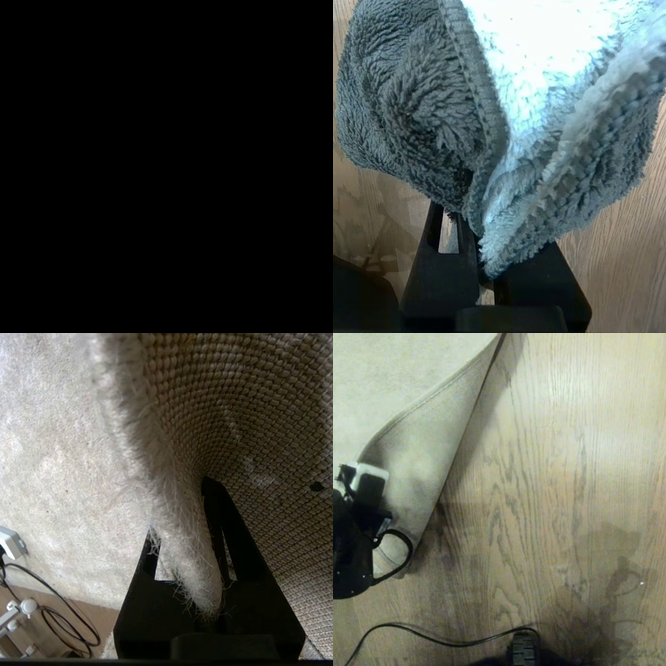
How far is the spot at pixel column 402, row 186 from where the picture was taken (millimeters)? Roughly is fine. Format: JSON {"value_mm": 468}
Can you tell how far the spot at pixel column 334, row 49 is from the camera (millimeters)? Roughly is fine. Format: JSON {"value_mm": 380}
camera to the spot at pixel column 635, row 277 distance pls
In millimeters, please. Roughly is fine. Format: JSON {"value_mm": 608}
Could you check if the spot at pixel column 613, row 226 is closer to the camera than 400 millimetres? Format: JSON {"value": false}
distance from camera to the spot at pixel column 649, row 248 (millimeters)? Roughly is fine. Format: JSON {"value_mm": 583}
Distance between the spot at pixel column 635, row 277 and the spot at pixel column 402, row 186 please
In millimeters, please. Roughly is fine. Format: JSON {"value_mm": 458}
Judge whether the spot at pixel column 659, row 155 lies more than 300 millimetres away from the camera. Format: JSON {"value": true}
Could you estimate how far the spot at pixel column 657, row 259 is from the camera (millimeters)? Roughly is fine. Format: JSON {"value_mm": 598}
